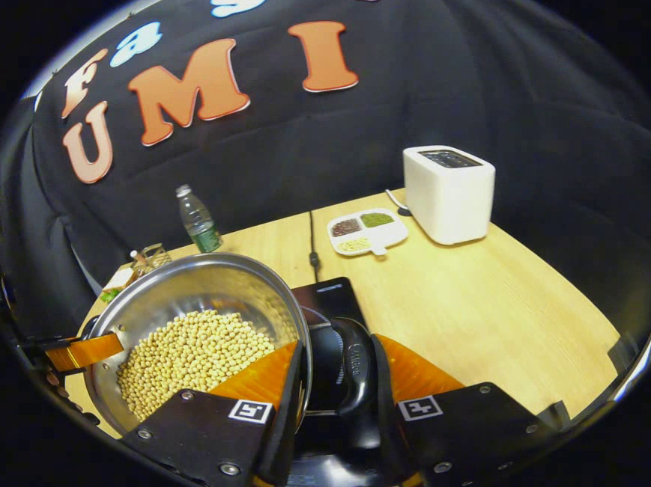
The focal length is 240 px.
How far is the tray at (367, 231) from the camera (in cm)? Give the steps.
True span ≈ 15.6 cm
Edges: (330, 242), (404, 225)
Span in the image = √((404 − 330)² + (242 − 225)²) = 76 px
Distance = focal length × true span ÷ span in the image = 240 × 15.6 ÷ 76 = 49.3 cm
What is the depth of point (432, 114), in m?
0.64
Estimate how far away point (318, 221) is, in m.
0.62
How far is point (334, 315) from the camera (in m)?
0.28
